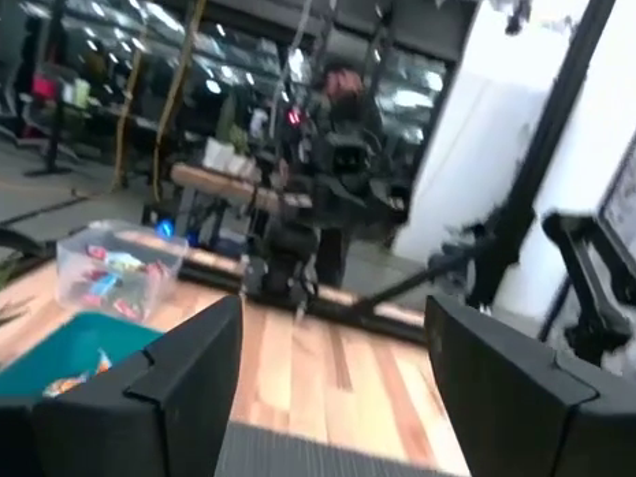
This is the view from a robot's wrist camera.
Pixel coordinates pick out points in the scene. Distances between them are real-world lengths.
The vector from the spot at 473,149 to the spot at 602,186 has a length of 4.0 ft.
The additional distance from the camera to the spot at 63,151, beyond the spot at 334,392, is 12.5 ft.
A string stretched from the spot at 491,403 to the spot at 63,151 would measure 16.8 ft.
The spot at 602,186 sits 11.0 ft from the camera.
